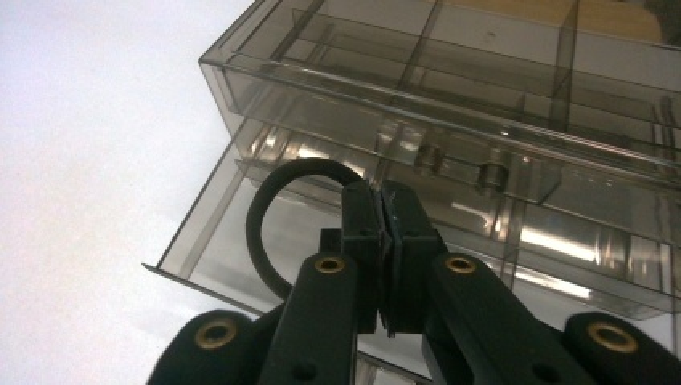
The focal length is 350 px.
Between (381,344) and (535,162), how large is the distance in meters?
0.12

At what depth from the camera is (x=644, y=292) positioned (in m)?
0.15

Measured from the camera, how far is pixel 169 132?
0.867 ft

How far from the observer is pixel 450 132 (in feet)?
0.42

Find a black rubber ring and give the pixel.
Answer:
[269,210]

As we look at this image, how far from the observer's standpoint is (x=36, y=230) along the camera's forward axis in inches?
8.87

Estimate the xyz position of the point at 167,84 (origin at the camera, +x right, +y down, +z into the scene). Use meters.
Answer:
(-0.144, -0.090, 0.291)

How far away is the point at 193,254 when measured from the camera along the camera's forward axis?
0.562 feet

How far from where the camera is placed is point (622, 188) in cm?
12.1

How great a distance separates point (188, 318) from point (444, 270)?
0.565ft

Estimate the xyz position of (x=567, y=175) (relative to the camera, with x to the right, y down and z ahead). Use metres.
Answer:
(0.082, -0.006, 0.125)

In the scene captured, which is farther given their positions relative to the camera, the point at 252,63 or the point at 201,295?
the point at 201,295

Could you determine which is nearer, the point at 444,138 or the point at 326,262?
the point at 326,262

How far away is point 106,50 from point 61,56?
3.9cm

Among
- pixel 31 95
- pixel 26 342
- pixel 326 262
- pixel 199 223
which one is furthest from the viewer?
pixel 31 95

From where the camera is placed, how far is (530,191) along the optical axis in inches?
5.46

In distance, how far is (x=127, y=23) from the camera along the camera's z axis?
33.7 centimetres

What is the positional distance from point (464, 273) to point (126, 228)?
0.23 metres
